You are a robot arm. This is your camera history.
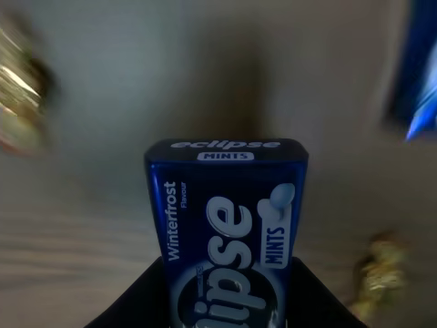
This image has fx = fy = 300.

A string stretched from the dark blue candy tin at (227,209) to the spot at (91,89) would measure 11.1 cm.
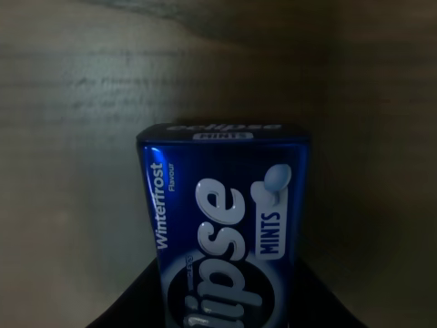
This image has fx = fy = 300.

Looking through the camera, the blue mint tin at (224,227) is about 6.9 cm away.
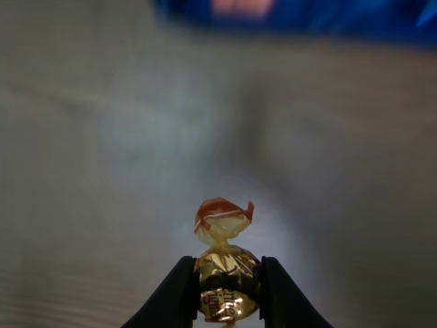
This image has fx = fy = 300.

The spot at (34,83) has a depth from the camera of 22.9 cm.
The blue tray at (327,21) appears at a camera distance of 18.2 cm.
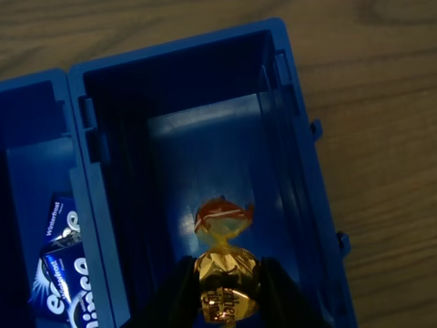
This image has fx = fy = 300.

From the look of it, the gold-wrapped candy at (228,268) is 8.4 cm from the camera.
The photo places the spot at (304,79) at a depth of 21.6 cm.
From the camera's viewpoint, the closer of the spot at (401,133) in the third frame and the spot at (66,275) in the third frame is the spot at (401,133) in the third frame.
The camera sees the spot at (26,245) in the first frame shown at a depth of 16.6 cm.
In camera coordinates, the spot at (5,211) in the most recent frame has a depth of 20.4 cm.
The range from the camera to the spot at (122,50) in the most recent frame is 22.5 cm.
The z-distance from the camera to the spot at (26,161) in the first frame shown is 15.3 cm.
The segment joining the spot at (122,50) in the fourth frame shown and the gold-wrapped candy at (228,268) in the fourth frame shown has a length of 19.6 cm.
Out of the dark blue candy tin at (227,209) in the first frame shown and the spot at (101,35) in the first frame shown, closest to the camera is the dark blue candy tin at (227,209) in the first frame shown.
